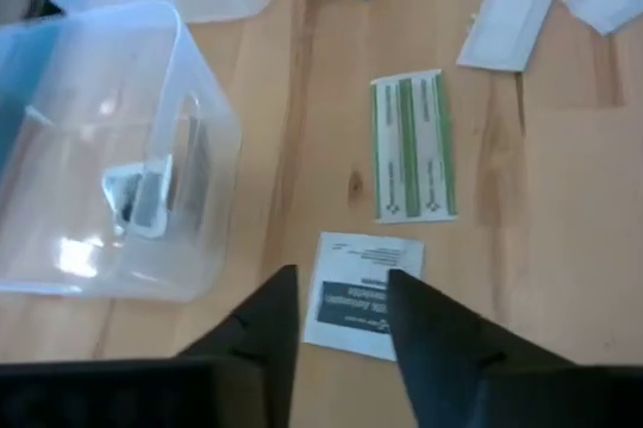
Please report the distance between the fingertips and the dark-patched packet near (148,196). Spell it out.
Nine centimetres.
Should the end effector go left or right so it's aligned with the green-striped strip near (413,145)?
Right.
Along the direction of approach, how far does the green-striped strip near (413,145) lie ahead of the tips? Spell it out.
Eleven centimetres.
